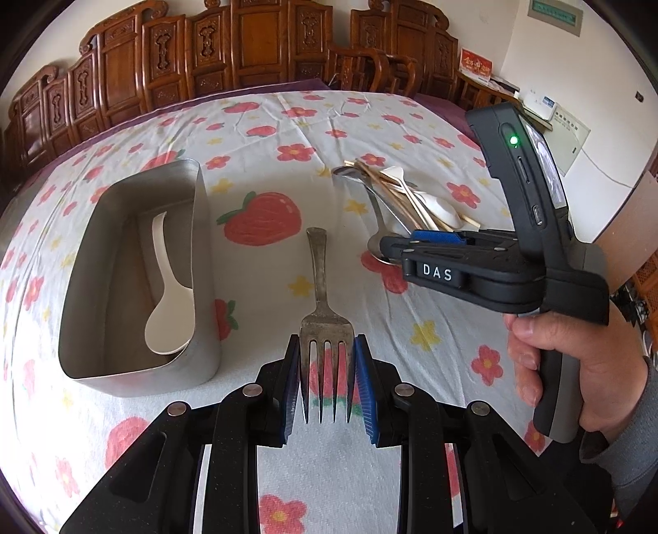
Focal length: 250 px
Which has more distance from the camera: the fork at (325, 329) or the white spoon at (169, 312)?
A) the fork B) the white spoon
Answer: B) the white spoon
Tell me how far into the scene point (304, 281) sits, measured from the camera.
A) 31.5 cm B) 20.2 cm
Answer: B) 20.2 cm
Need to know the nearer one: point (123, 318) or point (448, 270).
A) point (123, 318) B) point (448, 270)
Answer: B) point (448, 270)
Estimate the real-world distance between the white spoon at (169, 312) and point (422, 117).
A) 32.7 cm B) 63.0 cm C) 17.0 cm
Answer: B) 63.0 cm
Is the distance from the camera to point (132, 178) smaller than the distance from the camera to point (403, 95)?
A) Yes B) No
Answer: A) Yes
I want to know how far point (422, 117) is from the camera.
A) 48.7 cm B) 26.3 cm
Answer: A) 48.7 cm
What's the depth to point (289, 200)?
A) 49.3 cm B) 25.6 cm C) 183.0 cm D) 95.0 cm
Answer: B) 25.6 cm
